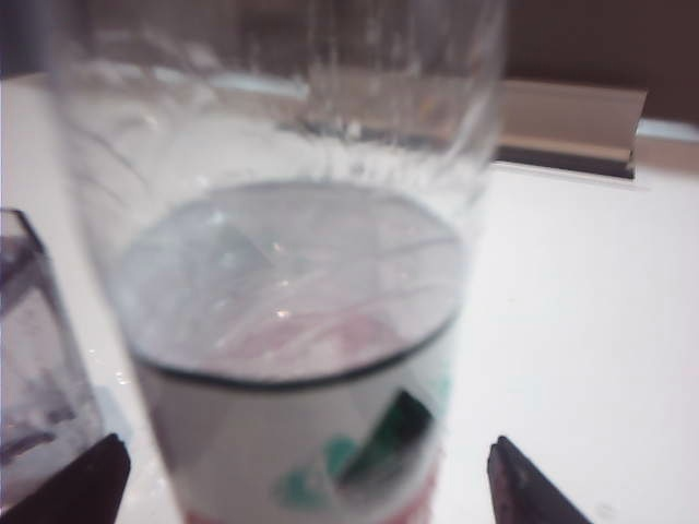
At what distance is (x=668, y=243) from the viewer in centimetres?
35.2

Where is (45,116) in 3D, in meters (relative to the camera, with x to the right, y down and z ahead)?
(-0.384, -0.178, 0.616)

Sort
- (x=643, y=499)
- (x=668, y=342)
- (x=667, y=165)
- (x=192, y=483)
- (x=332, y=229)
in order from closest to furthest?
1. (x=192, y=483)
2. (x=643, y=499)
3. (x=668, y=342)
4. (x=332, y=229)
5. (x=667, y=165)

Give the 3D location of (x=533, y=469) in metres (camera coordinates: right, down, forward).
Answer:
(0.031, 0.037, 0.087)

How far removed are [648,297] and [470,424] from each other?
15.6cm

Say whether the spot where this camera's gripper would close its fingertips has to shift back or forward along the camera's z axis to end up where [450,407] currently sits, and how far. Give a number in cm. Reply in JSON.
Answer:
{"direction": "forward", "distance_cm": 13.0}

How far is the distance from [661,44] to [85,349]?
563mm

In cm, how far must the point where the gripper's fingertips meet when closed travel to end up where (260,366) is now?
15.7

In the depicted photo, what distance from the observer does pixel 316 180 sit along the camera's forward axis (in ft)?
1.461

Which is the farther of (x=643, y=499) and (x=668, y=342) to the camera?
(x=668, y=342)

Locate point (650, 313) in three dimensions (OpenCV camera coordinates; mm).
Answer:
(168, 30, 285)

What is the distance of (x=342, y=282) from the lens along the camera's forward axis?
1.014 ft

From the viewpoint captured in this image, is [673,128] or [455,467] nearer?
[455,467]

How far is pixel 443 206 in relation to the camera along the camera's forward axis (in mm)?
402

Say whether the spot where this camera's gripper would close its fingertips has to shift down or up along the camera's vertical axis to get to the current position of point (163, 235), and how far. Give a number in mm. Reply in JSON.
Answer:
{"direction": "up", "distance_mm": 55}

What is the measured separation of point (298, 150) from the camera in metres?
0.510

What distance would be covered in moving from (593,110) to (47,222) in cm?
51.7

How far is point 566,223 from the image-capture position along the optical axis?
0.379 metres

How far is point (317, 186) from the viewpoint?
0.434m

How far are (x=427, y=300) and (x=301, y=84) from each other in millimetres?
362

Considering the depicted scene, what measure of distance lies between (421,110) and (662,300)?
364 millimetres

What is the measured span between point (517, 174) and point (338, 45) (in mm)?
264

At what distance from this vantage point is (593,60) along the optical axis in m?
0.520

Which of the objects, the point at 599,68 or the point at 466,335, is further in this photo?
the point at 599,68

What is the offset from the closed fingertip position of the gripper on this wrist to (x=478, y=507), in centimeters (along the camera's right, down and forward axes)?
(5.5, 5.5, 9.0)

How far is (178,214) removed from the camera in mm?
386

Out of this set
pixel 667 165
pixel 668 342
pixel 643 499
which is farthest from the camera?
pixel 667 165
